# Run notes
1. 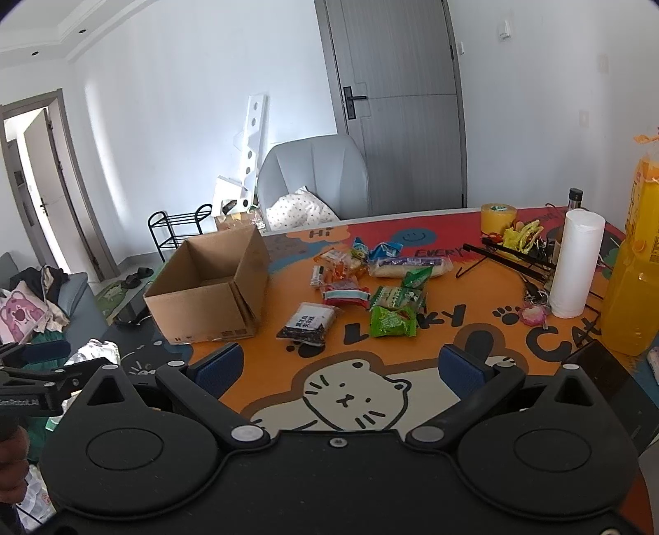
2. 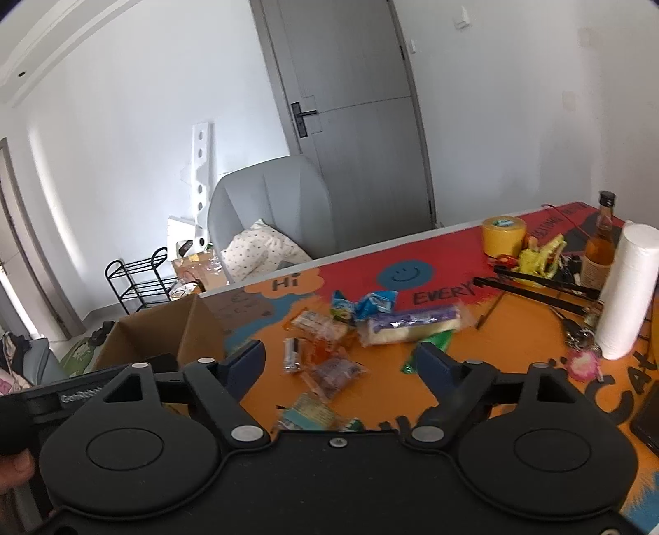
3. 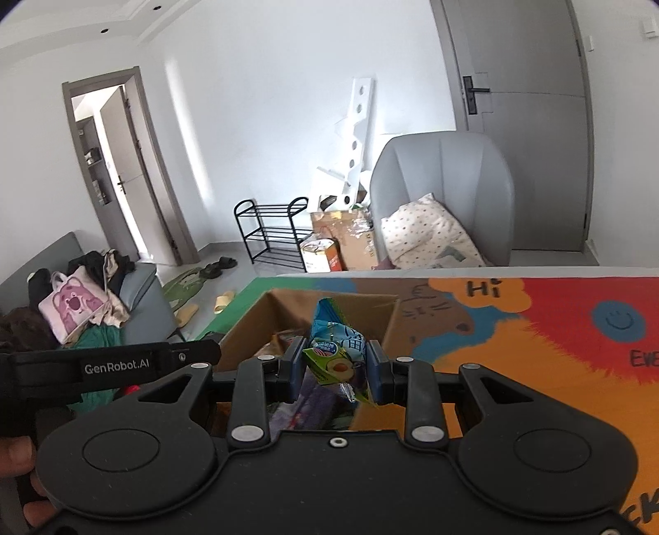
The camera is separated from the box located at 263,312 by 33 centimeters.
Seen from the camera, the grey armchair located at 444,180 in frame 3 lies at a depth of 94 centimeters.
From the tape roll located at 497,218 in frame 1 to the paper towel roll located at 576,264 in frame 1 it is 27 centimeters.
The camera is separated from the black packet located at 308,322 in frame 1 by 41 centimeters.
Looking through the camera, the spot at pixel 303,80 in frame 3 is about 172 centimeters away.
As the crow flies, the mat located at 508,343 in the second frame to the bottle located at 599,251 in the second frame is 19 centimeters.
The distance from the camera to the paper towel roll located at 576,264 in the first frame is 31 centimeters.
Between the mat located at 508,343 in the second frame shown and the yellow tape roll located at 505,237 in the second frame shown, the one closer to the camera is the mat.
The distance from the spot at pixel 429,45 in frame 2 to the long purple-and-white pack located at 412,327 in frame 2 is 159 centimeters.
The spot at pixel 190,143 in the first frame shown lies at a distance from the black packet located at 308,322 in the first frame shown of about 227 centimeters.
